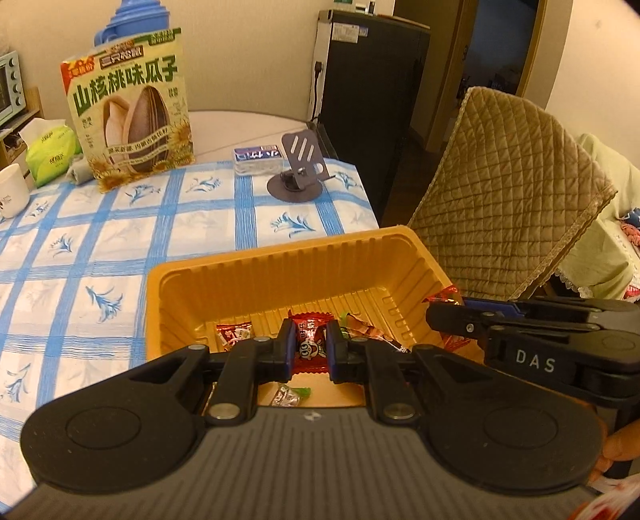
Input: Which one is less deep in the scene, the tabletop at [120, 240] or the point at [244, 81]? Return JSON.
Output: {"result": "tabletop at [120, 240]"}
Input: I want to know how far the candy at [311, 340] is from the camera. Report lengths in cm. Return JSON.
Output: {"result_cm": 13.8}
Input: Does the point at [168, 221] sit beyond the 30cm mark from the camera? Return JSON.
Output: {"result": true}
Input: Guess how far the point at [251, 117] is from the lens. Report lengths in cm. Return JSON.
Output: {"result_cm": 68.9}
